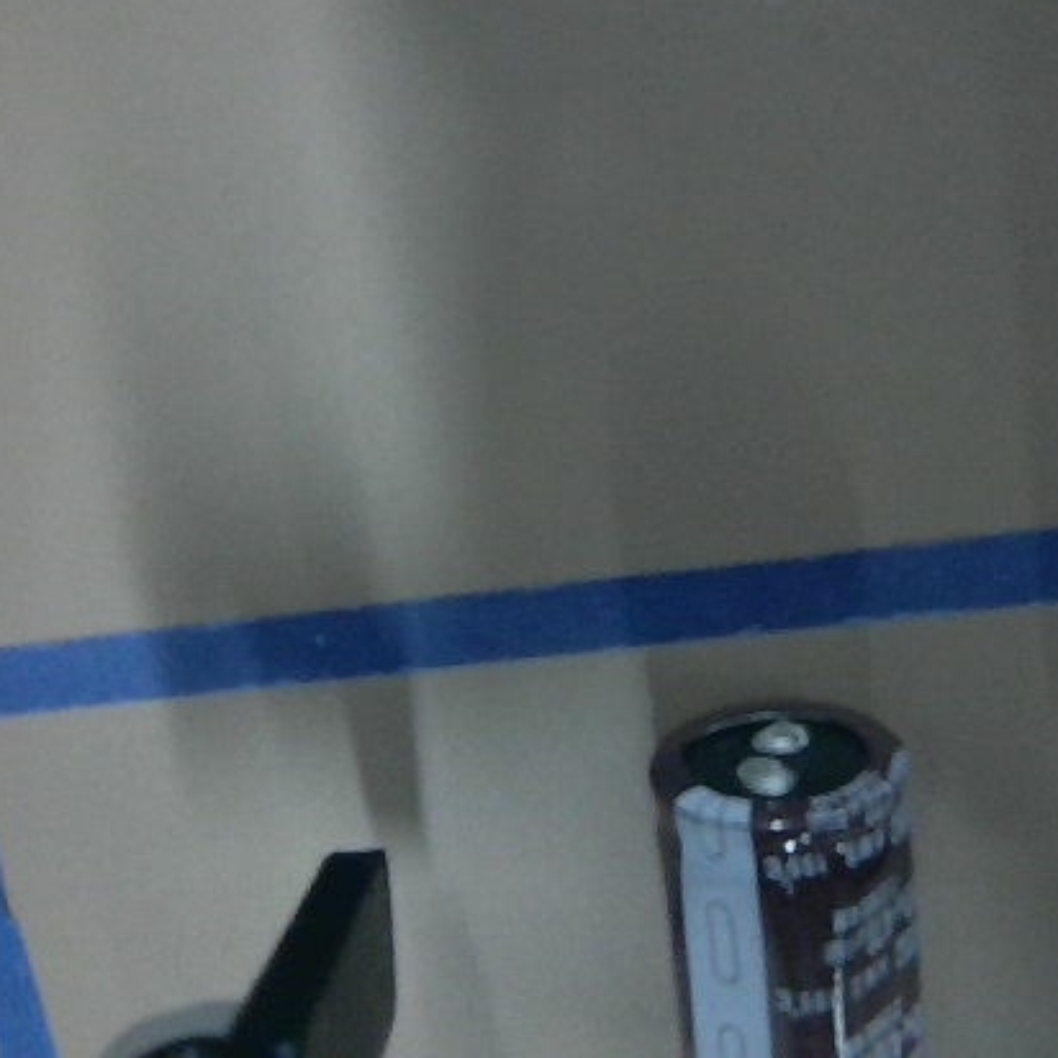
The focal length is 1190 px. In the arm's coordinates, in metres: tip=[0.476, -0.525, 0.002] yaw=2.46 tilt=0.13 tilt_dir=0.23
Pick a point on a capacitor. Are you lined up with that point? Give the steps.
Capacitor: at (794, 894)
Where the gripper would land: (743, 872)
Error right in the picture ≈ 0.006 m
Error up in the picture ≈ -0.001 m
Picture right, in the arm's axes = (cos(yaw), sin(yaw)) = (cos(2.46), sin(2.46)) = (-0.777, 0.630)
Picture up, in the arm's axes = (-sin(yaw), cos(yaw)) = (-0.630, -0.777)
Move = error right * picture right + error up * picture up = 0.006 * (-0.777, 0.630) + (-0.001) * (-0.630, -0.777) = (-0.004, 0.005) m
Goal = tip + move = (0.476, -0.525) + (-0.004, 0.005) = (0.472, -0.520) m
Length of the move = sqrt((-0.004)^2 + 0.005^2) = 0.006 m
Lined up (within 0.02 m)? 0.006 < 0.02, so yes
